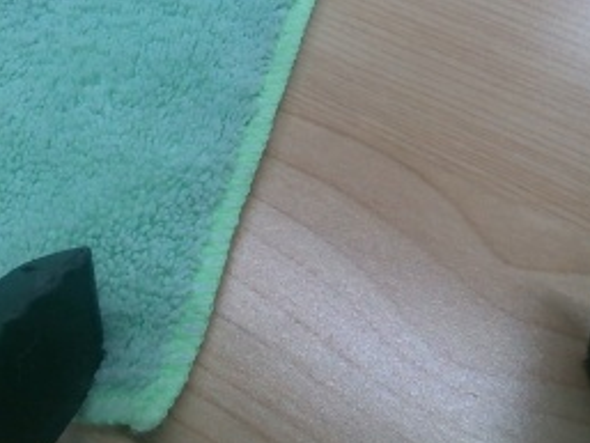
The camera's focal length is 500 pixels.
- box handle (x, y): no box handle in this image
- distance from the cloth at (x=21, y=109) to the spot at (x=393, y=441): 10.4 cm
